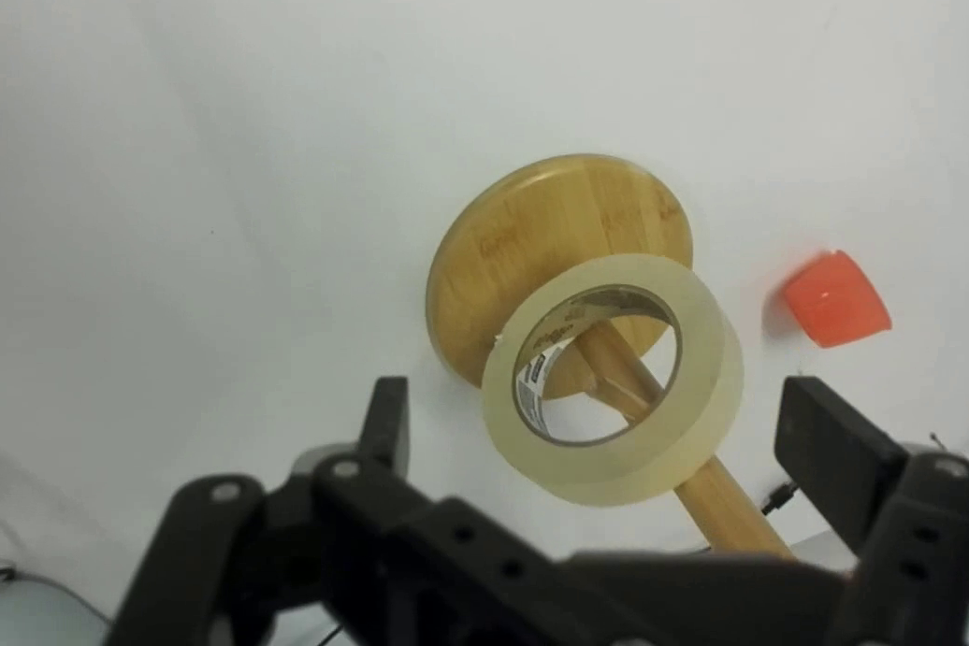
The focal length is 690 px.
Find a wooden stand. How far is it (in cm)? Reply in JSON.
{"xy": [567, 211], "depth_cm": 37.1}
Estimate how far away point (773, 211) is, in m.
0.42
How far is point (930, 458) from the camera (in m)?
0.12
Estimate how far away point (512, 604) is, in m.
0.08
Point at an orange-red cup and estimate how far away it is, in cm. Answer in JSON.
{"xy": [833, 300], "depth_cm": 42.3}
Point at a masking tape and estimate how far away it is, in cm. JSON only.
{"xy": [606, 465], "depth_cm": 27.1}
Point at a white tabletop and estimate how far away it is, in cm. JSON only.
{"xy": [166, 206], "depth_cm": 32.8}
